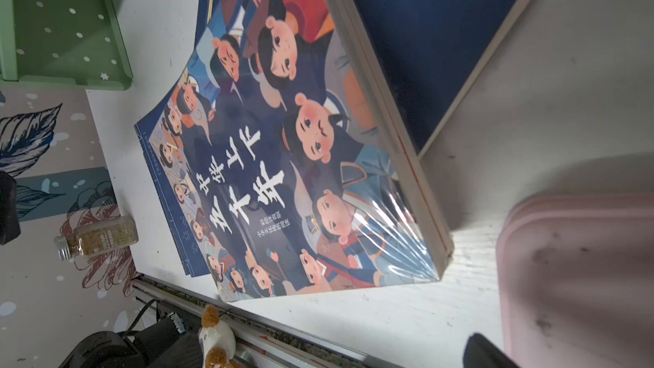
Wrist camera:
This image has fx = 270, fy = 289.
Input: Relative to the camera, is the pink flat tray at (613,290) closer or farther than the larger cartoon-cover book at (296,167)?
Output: closer
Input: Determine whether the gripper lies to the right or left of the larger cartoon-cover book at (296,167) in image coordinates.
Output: right
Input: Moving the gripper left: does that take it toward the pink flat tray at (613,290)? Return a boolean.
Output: false
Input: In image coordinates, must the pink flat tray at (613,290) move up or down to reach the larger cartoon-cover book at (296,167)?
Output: up
